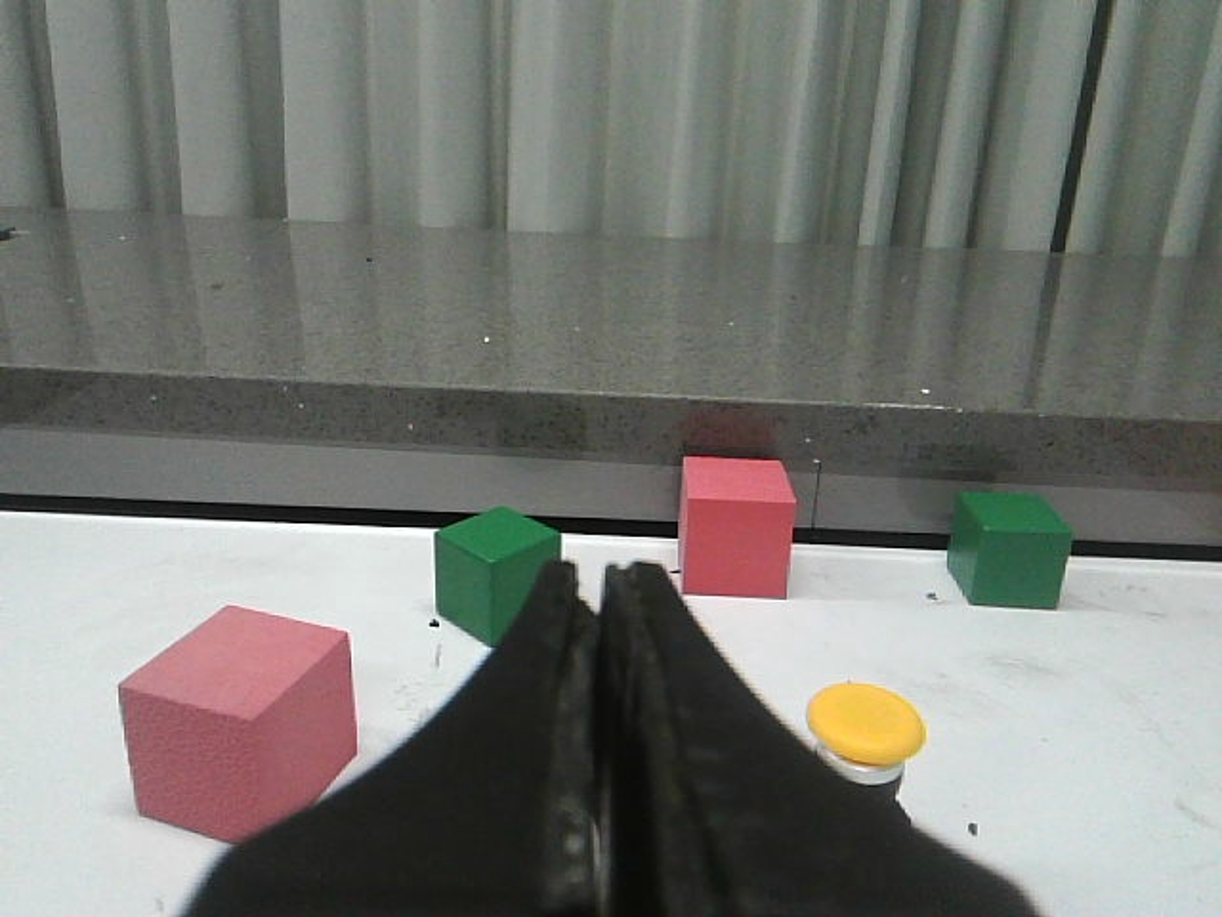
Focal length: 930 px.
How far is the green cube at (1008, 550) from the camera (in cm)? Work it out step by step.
Physical size ~ 6.4 cm
Edge pixels: (1004, 604), (1014, 493)
Apparent size = sqrt((1014 - 1004)**2 + (604 - 493)**2) = 111 px
Distance = focal length * physical size / apparent size = 930 * 6.4 / 111 = 53.6 cm
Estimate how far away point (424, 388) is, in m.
0.568
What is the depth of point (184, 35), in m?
1.084
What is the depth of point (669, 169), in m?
1.127
